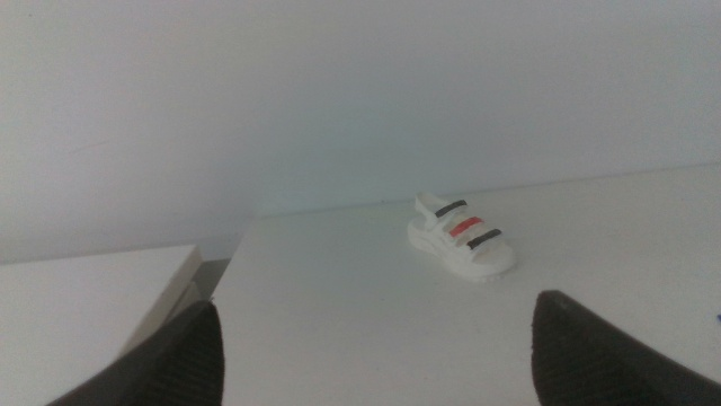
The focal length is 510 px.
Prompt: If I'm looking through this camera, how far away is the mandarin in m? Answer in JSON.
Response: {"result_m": null}

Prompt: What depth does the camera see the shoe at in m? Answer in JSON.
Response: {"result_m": 0.474}

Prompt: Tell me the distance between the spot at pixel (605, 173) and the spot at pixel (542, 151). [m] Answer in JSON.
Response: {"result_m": 0.087}

